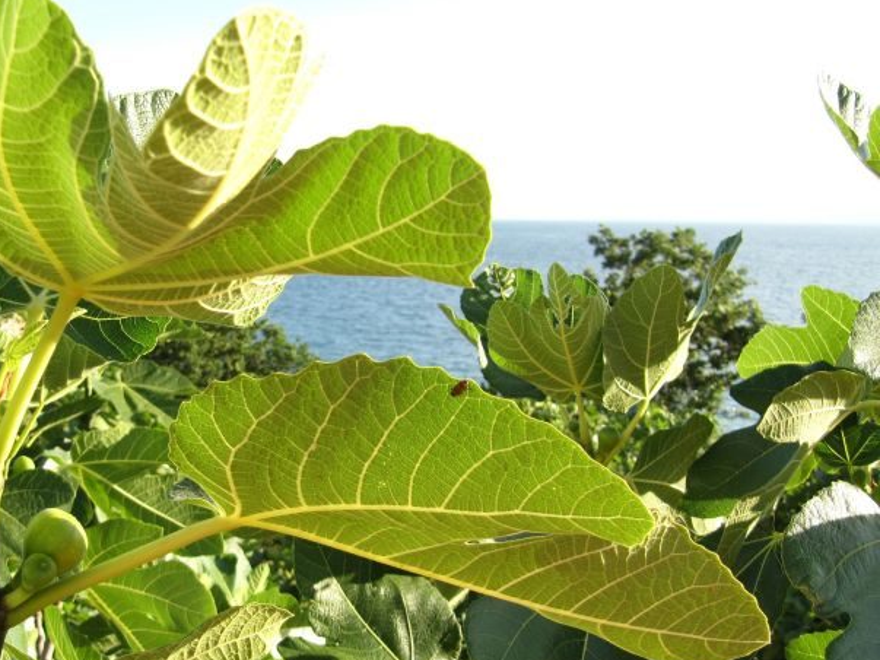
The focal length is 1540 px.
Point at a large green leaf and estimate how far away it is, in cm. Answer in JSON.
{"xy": [460, 503], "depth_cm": 54.7}
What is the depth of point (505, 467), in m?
0.532
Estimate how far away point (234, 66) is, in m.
0.449
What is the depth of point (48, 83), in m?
0.472
